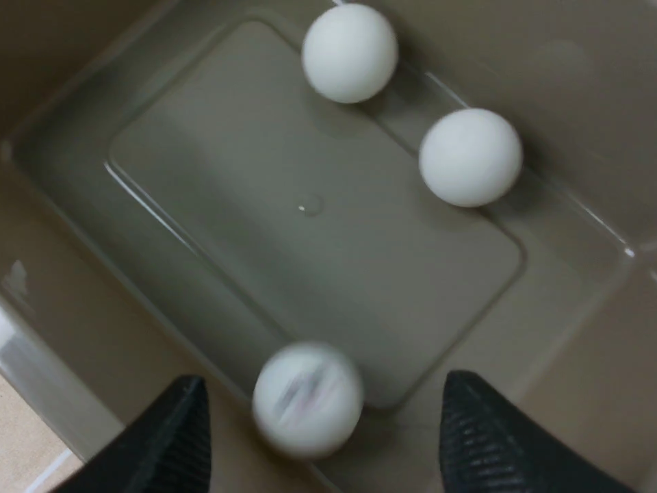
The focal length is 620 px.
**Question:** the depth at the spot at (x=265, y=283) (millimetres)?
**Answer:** 263mm

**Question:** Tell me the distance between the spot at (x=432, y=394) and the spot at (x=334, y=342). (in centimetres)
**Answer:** 4.5cm

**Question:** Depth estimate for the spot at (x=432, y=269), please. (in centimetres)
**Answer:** 26.8cm

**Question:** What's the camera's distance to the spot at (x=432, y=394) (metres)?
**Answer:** 0.254m

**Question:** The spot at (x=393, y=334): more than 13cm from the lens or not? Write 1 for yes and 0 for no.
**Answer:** 1

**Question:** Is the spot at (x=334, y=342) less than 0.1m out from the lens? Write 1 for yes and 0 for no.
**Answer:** 0

